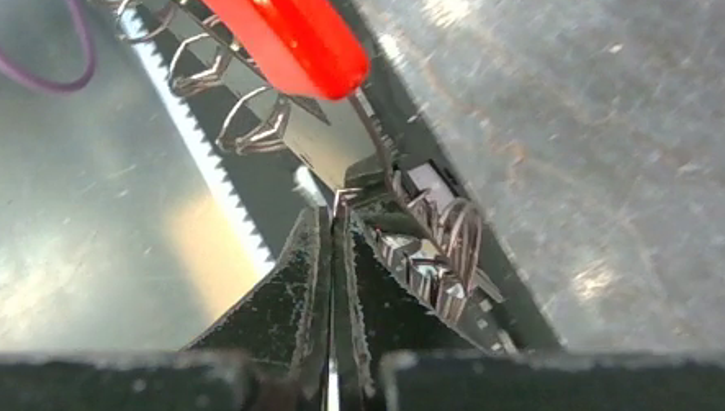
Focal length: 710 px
Distance of the surface at (699, 9) relative to the surface at (704, 58)?

3.0 centimeters

Checking: how far is the surface at (699, 9) from my camera right now?

42.4 centimeters

For this image, determine the depth of the surface at (704, 58).

42.5 centimeters

